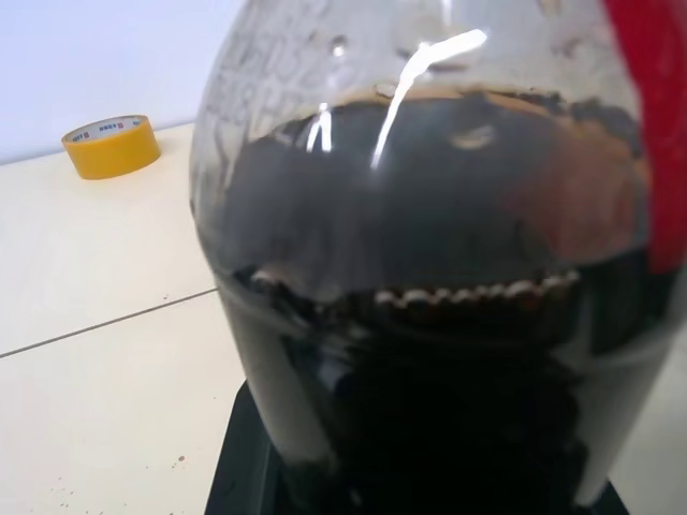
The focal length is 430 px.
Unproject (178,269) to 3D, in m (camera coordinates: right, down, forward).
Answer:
(-0.100, 0.004, 0.253)

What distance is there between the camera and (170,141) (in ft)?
1.60

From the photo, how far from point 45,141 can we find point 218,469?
22.41 inches

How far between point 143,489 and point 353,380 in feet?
0.32

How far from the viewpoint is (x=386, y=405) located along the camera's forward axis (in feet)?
0.28

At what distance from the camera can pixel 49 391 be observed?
18.2 centimetres

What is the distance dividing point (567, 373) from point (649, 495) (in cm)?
5.6

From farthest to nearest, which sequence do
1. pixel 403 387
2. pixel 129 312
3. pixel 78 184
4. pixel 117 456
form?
pixel 78 184 → pixel 129 312 → pixel 117 456 → pixel 403 387

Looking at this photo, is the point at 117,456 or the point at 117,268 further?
the point at 117,268

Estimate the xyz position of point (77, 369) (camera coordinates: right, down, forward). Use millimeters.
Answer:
(-123, 49, 192)

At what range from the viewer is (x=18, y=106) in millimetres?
466

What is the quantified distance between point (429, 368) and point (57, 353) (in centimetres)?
19.6

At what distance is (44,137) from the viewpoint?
0.49 meters

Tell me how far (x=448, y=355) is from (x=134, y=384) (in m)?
0.15

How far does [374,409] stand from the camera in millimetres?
86

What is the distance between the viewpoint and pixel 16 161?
1.609 ft

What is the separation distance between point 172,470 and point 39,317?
0.476 feet

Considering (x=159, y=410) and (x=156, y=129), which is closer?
(x=159, y=410)

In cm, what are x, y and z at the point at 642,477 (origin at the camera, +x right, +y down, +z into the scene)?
(8.9, 6.5, 12.6)

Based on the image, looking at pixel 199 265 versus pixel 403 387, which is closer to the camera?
pixel 403 387

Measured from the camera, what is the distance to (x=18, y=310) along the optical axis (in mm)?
237

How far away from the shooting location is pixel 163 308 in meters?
0.22

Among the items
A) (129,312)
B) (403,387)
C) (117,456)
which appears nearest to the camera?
(403,387)
